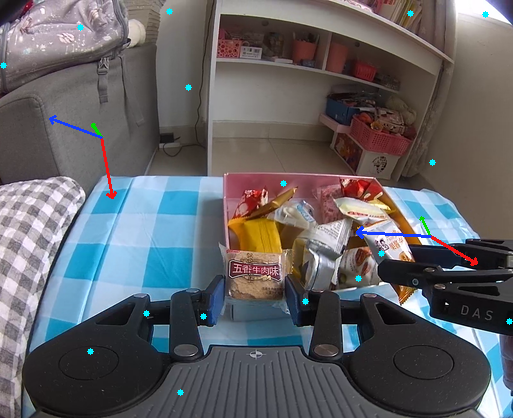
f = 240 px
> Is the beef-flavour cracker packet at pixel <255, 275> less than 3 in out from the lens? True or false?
false
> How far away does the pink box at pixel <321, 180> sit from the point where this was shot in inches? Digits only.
14.2
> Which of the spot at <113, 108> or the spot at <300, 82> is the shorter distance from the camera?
spot at <113, 108>
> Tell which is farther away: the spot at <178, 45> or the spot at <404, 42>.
spot at <178, 45>
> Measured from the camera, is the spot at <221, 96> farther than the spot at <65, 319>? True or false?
true
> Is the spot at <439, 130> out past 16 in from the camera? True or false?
true
